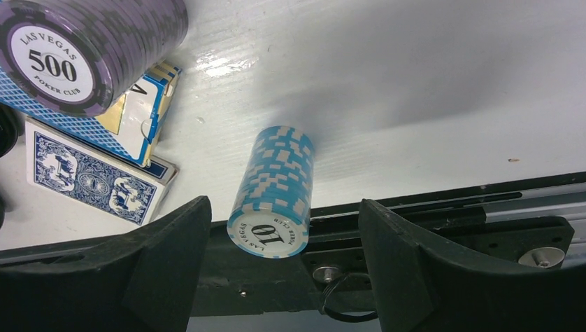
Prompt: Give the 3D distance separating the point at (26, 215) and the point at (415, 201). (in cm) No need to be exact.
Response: ~34 cm.

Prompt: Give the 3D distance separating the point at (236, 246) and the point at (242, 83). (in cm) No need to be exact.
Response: ~16 cm.

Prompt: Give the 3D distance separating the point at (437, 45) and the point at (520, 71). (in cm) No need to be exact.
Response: ~4 cm.

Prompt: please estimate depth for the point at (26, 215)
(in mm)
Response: ~280 mm.

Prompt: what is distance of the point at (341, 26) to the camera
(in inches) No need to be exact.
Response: ~6 in.

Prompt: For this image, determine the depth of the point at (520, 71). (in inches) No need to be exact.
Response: ~6 in.

